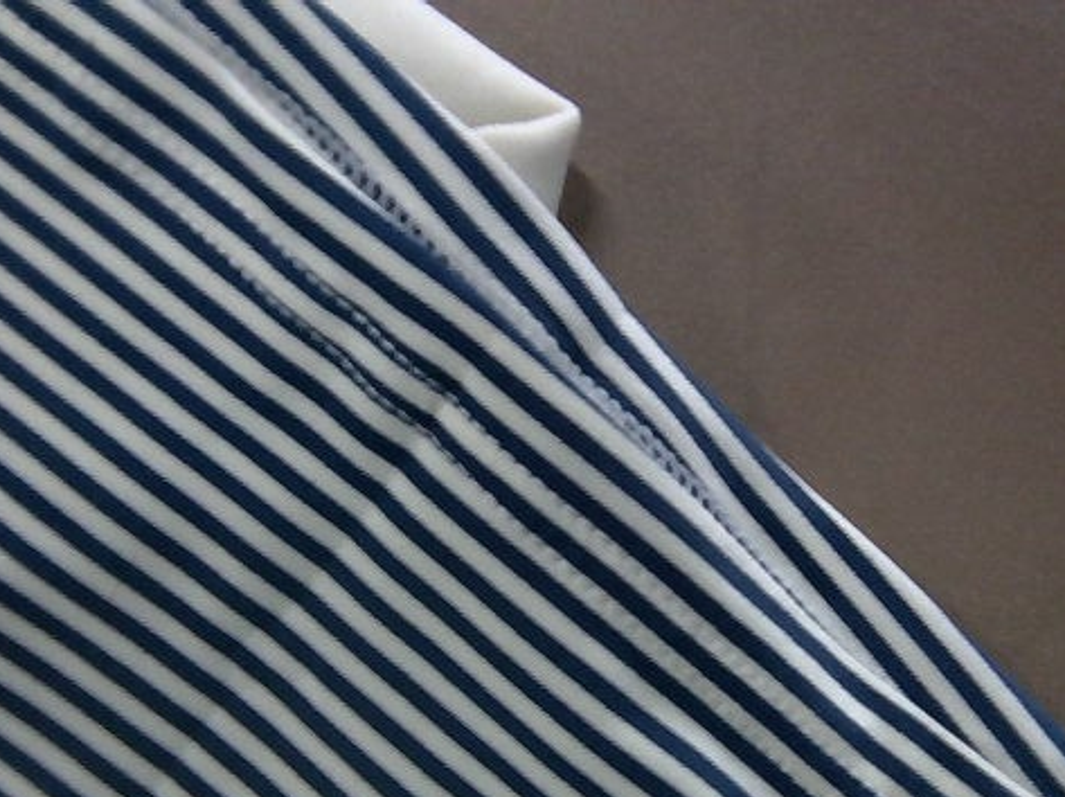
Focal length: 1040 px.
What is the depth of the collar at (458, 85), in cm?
16.6
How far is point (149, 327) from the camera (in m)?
0.15
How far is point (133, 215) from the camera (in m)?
0.16
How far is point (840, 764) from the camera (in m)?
0.15
